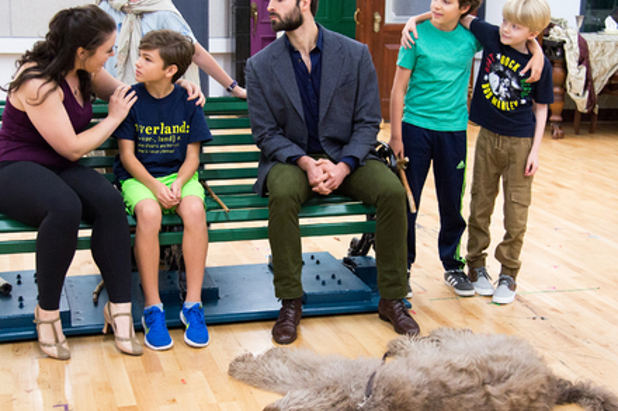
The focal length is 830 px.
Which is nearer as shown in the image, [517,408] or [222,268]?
[517,408]

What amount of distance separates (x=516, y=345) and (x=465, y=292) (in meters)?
0.78

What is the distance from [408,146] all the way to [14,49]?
625cm

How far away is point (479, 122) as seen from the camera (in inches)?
127

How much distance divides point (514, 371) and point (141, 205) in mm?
1266

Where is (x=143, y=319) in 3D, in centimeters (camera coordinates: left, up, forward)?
(55, -38, 273)

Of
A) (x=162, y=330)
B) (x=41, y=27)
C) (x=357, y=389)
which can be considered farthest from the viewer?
(x=41, y=27)

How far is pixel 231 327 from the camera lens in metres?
2.91

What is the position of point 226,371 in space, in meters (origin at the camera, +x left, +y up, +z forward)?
(0.26, -0.52, 2.56)

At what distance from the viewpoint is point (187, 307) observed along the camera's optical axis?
277 cm

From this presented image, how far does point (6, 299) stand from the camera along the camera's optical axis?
2.87 meters

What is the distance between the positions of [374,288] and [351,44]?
957mm

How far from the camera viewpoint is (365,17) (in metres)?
7.77

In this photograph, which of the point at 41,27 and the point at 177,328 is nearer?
the point at 177,328

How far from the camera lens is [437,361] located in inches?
91.9

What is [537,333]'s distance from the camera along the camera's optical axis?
116 inches

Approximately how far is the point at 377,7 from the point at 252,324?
211 inches

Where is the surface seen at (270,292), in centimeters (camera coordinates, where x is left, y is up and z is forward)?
(15, -33, 316)

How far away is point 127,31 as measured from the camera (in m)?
3.19

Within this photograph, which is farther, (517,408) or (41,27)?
(41,27)

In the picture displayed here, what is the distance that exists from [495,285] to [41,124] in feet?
6.28

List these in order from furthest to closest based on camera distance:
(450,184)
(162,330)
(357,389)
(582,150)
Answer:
(582,150) → (450,184) → (162,330) → (357,389)

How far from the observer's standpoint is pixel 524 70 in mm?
3084
